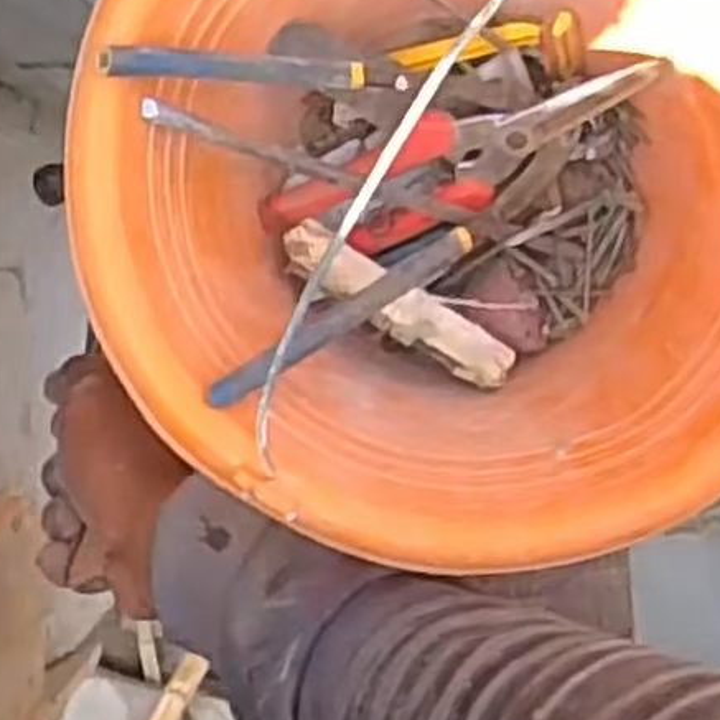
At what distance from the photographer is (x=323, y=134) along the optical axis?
0.52 m

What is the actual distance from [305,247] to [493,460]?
0.13 metres

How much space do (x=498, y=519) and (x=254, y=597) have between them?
0.10 m

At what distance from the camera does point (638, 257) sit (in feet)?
1.64

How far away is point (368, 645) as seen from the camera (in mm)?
400

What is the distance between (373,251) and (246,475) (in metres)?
0.15

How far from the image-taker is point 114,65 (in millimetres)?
353

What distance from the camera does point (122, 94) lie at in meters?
0.37

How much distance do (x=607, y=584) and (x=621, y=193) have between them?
0.18 metres

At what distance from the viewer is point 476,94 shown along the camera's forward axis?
1.515ft

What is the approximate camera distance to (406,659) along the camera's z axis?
0.39m

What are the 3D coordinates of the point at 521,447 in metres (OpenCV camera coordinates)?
(0.059, 0.031, 0.424)

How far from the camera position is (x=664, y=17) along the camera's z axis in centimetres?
42.4

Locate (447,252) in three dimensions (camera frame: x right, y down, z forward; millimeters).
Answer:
(33, -40, 427)

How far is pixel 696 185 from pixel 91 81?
0.24m

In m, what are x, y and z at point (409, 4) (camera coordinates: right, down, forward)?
(0.021, -0.154, 0.486)

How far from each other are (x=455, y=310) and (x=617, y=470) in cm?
12.4

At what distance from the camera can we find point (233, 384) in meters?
0.37
